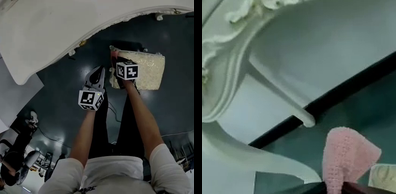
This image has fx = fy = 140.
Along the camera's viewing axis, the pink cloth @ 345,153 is 9 centimetres out.
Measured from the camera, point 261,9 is 16 centimetres away.
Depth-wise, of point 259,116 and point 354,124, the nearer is point 354,124.
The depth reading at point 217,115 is 24 centimetres.
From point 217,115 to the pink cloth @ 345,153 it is 23 centimetres.
